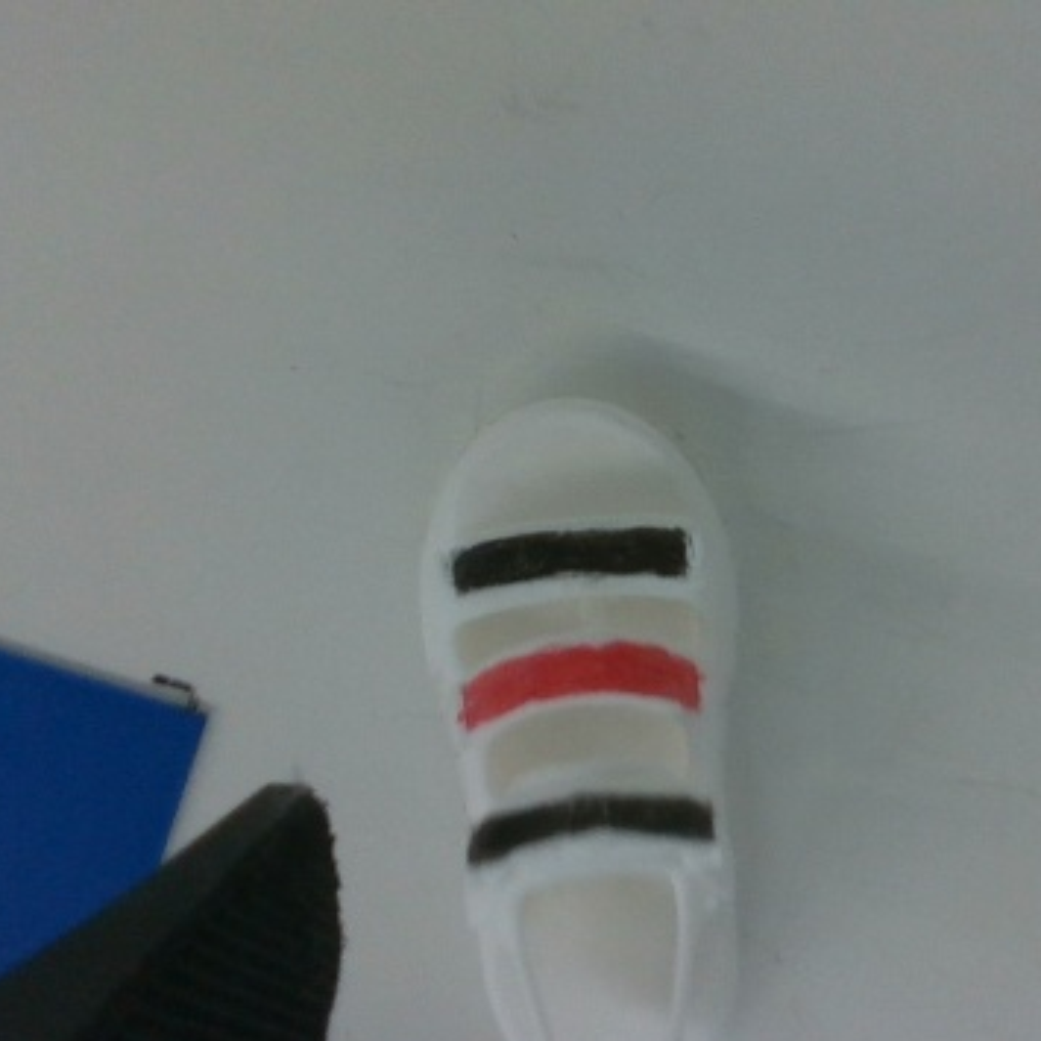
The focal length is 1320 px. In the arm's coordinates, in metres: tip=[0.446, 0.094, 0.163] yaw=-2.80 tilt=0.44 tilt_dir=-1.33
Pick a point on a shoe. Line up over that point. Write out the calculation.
Shoe: pixel (579, 587)
Where the gripper would land: (677, 790)
Offset right in the image ≈ -0.015 m
Offset up in the image ≈ 0.032 m
Image right, in the arm's axes = (cos(yaw), sin(yaw)) = (cos(-2.80), sin(-2.80)) = (-0.942, -0.335)
Image up, in the arm's axes = (-sin(yaw), cos(yaw)) = (0.335, -0.942)
Move = offset right · image right + offset up · image up = -0.015 · (-0.942, -0.335) + 0.032 · (0.335, -0.942) = (0.025, -0.025) m
Target = tip + move = (0.446, 0.094) + (0.025, -0.025) = (0.471, 0.069) m
Distance to move = √(0.025² + (-0.025)²) = 0.035 m
Lined up to begin with (within 0.02 m)? 0.035 ≥ 0.02, so no
